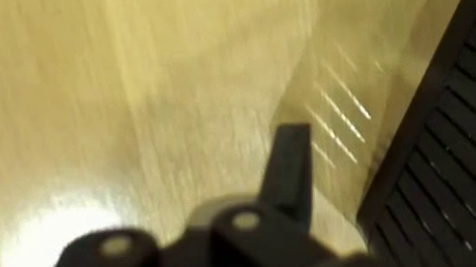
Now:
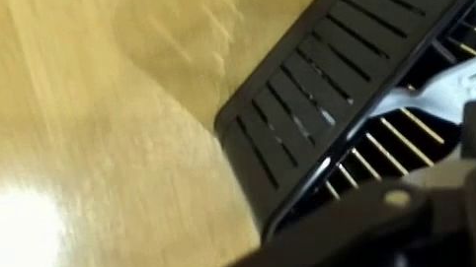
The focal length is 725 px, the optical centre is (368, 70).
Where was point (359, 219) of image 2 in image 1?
on the gripper
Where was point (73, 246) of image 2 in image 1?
out of view
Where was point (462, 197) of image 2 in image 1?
on the gripper
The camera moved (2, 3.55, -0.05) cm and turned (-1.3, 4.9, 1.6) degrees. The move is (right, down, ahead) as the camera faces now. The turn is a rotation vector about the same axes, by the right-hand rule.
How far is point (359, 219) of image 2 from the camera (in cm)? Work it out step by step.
In image 1: it moves with the camera, so can't triangulate
Estimated depth: about 11.4 cm
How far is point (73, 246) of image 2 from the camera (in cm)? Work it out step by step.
In image 1: out of view, so can't triangulate
Estimated depth: about 32.7 cm
